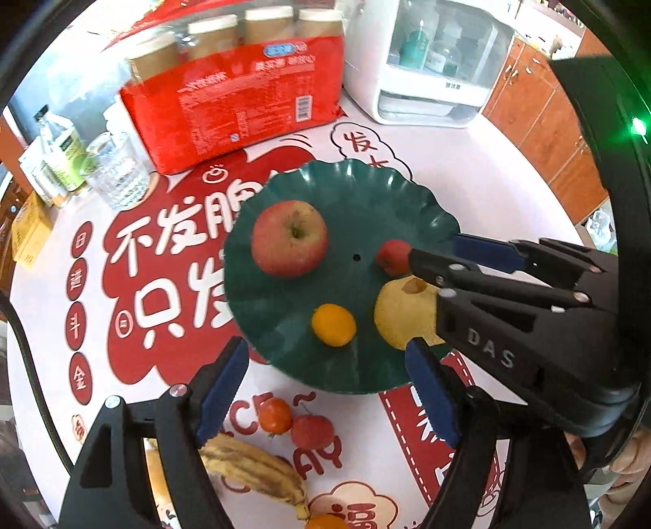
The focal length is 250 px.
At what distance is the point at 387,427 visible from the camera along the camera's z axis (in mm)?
185

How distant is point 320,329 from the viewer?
19.0cm

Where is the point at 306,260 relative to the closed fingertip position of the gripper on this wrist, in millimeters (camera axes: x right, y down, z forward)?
(-13, -47, 63)

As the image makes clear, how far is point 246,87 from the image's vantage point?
0.215 m

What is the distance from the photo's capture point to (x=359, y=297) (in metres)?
0.222

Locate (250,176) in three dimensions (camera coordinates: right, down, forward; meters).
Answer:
(-0.090, -0.122, 0.283)

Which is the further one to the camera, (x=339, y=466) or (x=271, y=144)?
(x=271, y=144)

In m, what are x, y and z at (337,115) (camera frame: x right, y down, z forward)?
(0.022, -0.254, 0.338)

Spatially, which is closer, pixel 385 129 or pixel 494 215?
pixel 494 215

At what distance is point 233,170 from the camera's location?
288 mm

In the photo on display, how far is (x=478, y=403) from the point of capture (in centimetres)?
6.5

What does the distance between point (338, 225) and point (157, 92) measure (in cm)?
25.0

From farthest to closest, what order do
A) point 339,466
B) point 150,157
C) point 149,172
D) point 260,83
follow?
point 149,172, point 150,157, point 260,83, point 339,466

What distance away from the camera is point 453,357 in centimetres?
21.2

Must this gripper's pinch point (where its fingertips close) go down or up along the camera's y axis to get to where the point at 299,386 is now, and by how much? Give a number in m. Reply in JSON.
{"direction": "down", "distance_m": 0.058}

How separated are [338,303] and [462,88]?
1.246 ft

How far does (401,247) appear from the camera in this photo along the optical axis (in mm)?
211

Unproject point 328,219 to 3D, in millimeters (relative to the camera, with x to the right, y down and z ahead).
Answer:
(4, -58, 252)

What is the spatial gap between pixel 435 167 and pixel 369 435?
0.349 meters

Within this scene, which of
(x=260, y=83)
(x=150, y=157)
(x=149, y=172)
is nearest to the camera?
(x=260, y=83)

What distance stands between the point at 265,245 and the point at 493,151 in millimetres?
470

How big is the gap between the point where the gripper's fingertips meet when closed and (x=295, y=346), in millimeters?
70

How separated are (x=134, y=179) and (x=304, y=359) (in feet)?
1.054

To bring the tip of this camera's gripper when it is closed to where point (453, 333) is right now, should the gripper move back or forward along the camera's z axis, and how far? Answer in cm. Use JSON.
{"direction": "back", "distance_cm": 5.5}

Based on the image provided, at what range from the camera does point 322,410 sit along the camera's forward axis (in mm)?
189

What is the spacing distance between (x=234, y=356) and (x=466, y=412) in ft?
0.308

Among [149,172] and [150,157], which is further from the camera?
[149,172]
